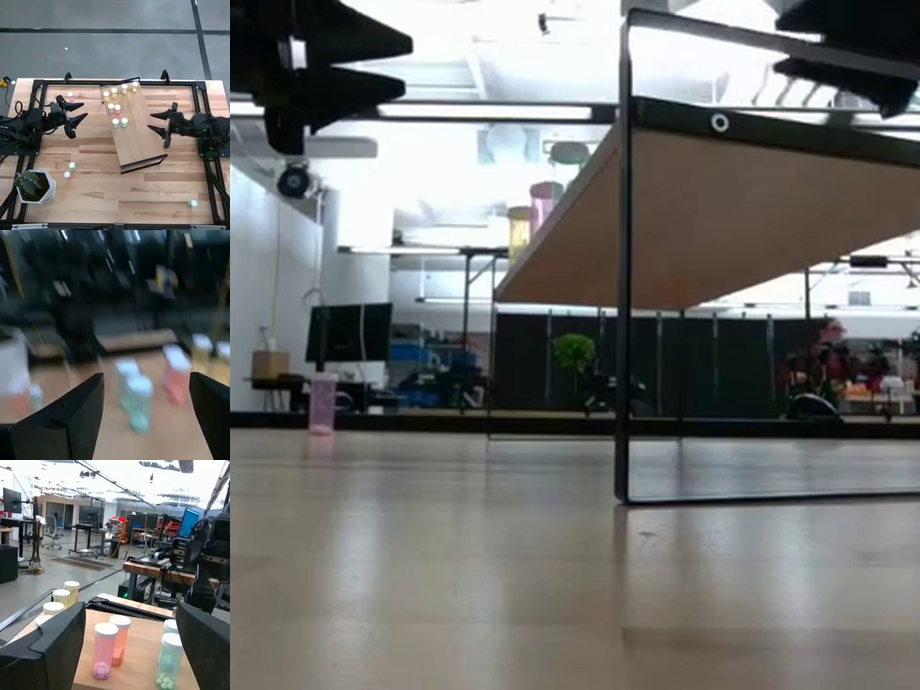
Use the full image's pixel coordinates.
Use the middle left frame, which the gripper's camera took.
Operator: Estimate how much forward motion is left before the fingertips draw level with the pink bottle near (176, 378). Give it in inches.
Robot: 5.5 inches
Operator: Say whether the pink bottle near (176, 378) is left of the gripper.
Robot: nope
